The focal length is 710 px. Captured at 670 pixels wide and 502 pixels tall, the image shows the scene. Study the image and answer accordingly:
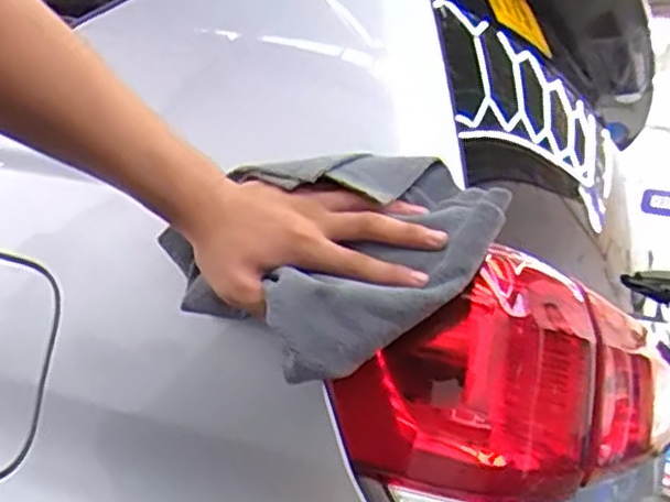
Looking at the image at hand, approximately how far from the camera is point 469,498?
0.47 meters

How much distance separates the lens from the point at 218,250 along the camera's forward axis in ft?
1.57

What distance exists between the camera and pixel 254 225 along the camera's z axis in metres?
0.49

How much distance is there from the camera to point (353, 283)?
1.529 feet

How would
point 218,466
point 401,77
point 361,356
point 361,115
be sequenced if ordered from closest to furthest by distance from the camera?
1. point 361,356
2. point 218,466
3. point 401,77
4. point 361,115

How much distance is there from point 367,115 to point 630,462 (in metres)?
0.91

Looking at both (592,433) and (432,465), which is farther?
(592,433)

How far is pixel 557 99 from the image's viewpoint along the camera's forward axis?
86.3 centimetres

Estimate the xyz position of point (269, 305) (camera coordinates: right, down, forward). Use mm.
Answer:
(-43, 35, 460)

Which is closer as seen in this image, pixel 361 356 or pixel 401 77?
pixel 361 356

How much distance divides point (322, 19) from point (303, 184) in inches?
44.30

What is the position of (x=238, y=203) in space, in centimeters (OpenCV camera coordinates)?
(-6.8, -3.4, 49.8)

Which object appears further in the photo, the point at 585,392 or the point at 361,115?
the point at 361,115

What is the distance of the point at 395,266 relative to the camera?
1.553 feet

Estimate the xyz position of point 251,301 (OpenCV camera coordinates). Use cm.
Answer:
(-5.5, 3.3, 47.0)

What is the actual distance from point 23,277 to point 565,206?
2.218 ft

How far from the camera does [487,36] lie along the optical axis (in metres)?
0.79

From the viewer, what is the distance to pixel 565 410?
0.54 metres

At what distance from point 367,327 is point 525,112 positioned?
43.1 centimetres

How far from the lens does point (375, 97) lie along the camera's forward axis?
140.5cm

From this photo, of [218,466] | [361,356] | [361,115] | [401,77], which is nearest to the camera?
[361,356]

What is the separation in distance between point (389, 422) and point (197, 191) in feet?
0.67

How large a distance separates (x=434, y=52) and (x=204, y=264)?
0.29m
